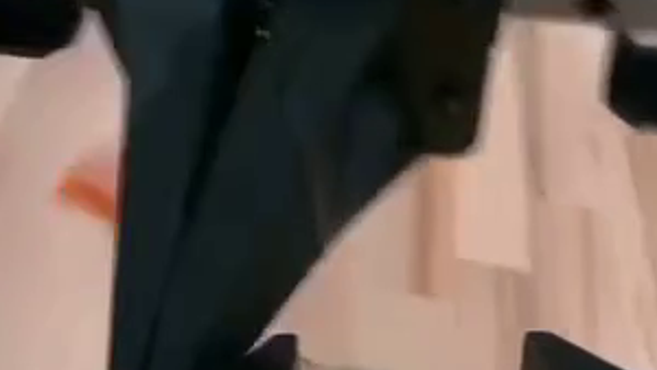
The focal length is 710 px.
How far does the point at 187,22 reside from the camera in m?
0.10

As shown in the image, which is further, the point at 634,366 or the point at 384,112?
the point at 634,366

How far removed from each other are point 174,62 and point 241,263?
0.03 metres

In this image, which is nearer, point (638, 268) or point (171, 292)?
point (171, 292)

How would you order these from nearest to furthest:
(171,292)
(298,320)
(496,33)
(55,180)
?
1. (171,292)
2. (496,33)
3. (298,320)
4. (55,180)

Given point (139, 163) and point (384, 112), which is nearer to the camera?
point (139, 163)

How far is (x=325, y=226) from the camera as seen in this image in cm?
11.1

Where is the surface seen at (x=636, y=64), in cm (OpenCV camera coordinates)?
(6.2, -2.4, 14.1)

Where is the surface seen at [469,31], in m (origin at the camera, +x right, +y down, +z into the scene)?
(0.023, -0.024, 0.114)

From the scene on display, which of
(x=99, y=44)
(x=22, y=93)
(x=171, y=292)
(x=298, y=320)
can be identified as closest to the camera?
(x=171, y=292)

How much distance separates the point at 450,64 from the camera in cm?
12.0

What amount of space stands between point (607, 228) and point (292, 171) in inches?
13.17

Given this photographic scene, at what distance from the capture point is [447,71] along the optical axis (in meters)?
0.12

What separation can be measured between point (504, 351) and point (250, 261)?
0.861 feet

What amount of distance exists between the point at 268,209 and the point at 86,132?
29.4 cm

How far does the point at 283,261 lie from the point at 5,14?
10.8 cm

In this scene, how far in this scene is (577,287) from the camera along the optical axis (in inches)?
14.11

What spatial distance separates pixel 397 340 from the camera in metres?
0.32

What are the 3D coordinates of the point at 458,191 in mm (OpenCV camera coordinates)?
(71, 4, 384)

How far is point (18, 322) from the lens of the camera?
294 millimetres

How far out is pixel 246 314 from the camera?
9.5 cm

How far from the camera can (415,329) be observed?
0.33 meters

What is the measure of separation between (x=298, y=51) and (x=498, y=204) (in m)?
0.30
